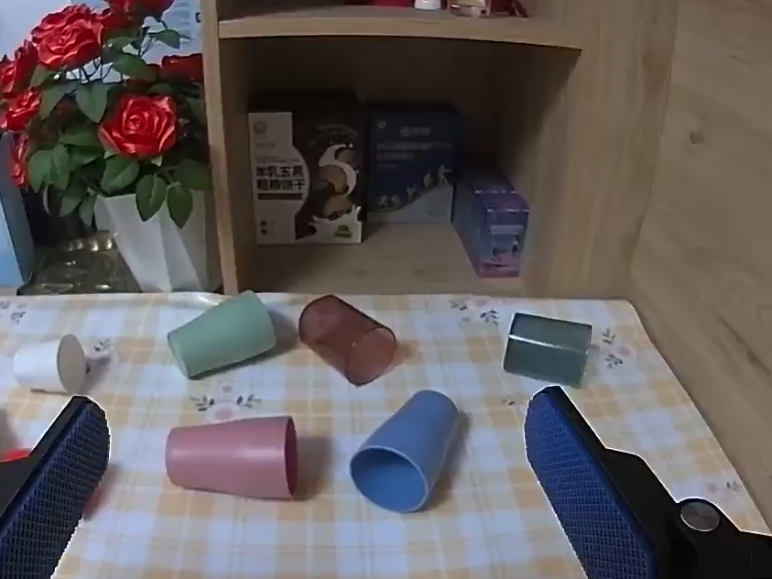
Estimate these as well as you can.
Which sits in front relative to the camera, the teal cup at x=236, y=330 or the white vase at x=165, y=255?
the teal cup

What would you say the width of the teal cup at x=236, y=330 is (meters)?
0.065 meters

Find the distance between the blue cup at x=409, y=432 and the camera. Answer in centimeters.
43.9 centimeters

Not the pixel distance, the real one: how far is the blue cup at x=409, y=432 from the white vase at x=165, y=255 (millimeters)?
395 millimeters

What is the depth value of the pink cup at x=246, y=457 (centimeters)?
42.9 centimeters

